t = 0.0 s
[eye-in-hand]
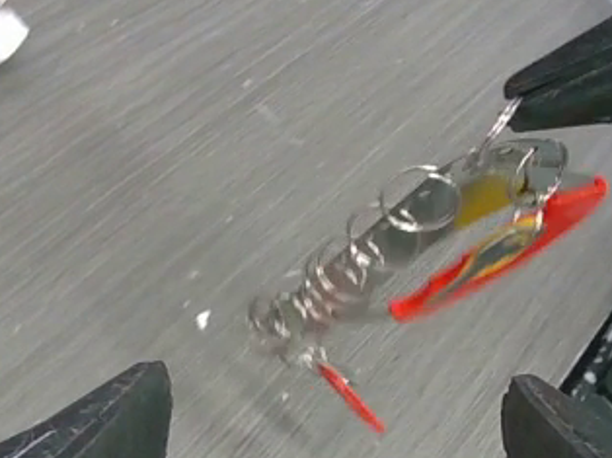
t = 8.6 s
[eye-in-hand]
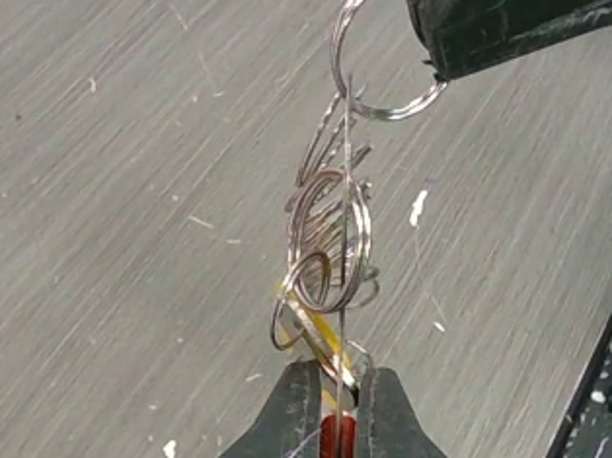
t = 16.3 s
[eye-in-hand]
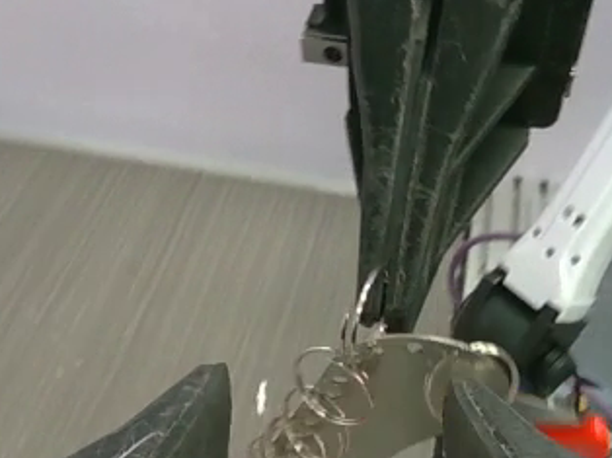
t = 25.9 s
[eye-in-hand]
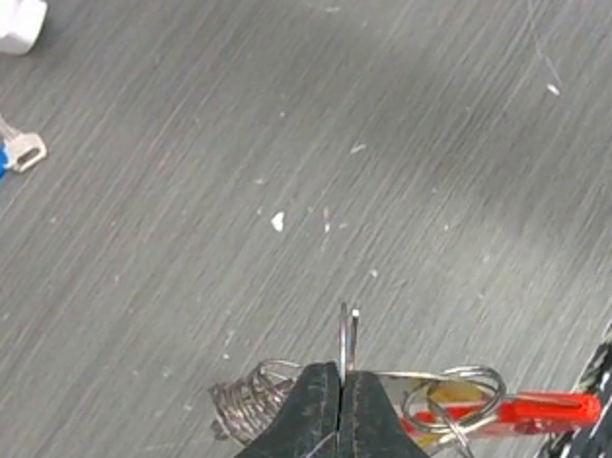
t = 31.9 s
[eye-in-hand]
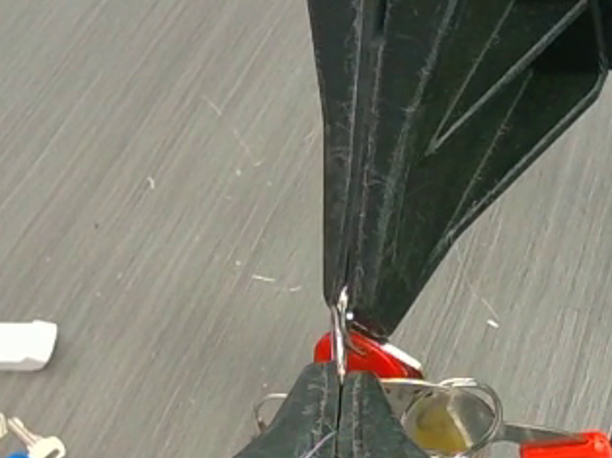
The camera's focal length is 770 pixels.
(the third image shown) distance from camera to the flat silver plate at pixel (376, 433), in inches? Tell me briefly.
It's roughly 7.1 inches from the lens.
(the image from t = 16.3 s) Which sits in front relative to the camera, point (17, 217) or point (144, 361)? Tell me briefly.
Point (144, 361), I think.
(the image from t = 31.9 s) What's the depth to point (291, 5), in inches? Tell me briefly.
It's about 29.0 inches away.
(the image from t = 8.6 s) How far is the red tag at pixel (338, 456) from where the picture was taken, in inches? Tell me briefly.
The depth is 4.0 inches.
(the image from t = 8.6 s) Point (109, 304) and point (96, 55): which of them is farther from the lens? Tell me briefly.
Point (96, 55) is the more distant one.
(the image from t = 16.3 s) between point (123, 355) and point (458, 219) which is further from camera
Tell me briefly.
Probably point (123, 355).
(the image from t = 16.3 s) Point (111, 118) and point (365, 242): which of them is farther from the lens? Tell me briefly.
Probably point (111, 118).
